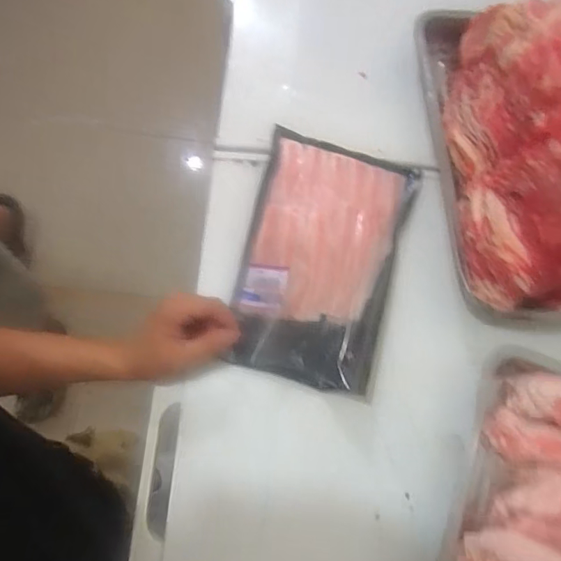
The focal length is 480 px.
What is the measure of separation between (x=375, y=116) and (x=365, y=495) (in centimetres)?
47.8

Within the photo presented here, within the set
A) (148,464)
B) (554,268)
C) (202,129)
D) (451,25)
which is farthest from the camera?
(202,129)

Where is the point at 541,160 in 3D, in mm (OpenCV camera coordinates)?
(275, -127, 487)

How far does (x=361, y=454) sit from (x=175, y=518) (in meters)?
0.21

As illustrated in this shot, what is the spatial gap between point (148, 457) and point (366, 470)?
23.7cm

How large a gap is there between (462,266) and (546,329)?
0.13 meters

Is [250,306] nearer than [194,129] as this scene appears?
Yes

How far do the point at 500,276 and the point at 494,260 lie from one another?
1.9cm

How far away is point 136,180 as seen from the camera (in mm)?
1935

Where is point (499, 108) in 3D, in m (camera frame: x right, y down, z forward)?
(0.265, -0.209, 0.558)

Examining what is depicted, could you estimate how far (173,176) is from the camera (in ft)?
5.84

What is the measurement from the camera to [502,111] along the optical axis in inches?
21.86

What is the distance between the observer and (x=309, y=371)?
0.53 metres

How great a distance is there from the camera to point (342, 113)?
0.67 meters

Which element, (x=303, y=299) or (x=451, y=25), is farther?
(x=451, y=25)

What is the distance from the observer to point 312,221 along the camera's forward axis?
0.56 m

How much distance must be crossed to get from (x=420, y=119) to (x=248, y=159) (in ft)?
0.80

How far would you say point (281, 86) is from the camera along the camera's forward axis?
0.67 meters

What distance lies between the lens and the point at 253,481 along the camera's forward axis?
54.1 cm

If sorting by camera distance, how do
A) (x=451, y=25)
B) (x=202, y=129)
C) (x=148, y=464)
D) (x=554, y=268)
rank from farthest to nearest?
(x=202, y=129) → (x=451, y=25) → (x=148, y=464) → (x=554, y=268)

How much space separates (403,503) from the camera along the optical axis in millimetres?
518

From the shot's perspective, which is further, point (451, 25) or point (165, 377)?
point (451, 25)

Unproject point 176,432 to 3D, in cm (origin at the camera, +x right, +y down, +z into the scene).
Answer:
(-11.4, 16.5, 54.7)
